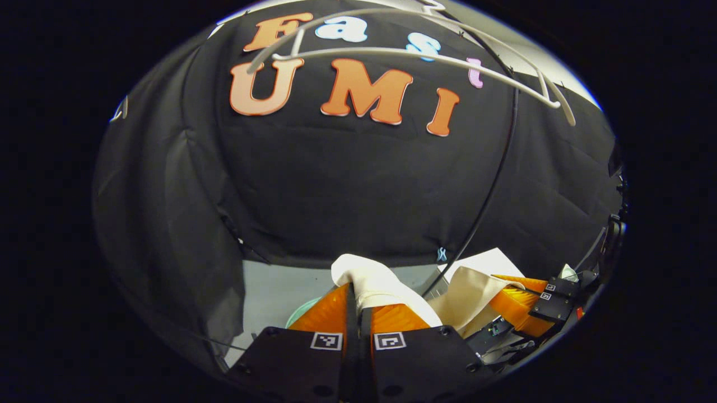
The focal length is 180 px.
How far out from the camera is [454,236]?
3.943ft

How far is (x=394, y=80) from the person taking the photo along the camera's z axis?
666mm

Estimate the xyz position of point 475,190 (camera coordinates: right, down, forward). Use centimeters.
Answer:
(77.6, -10.0, 99.7)

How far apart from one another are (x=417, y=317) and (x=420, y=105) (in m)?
0.957

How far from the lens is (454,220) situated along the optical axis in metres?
1.115

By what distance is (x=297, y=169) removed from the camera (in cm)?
85.7

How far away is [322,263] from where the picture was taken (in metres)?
1.155

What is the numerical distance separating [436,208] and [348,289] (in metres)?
1.053

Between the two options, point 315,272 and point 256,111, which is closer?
point 256,111

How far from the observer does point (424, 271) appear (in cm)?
120.2

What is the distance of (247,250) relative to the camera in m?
1.024

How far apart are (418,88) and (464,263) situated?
957 mm

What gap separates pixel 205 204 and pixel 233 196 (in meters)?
0.194

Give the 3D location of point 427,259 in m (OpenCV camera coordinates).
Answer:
(0.547, 0.502, 1.272)

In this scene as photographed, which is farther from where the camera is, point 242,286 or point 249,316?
point 242,286

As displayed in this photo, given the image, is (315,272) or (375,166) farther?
(315,272)

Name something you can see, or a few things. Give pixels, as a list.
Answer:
- white hanger (419, 51)
- thin black cable (493, 185)
- cream-white garment (373, 283)

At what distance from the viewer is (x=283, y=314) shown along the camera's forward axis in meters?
0.777
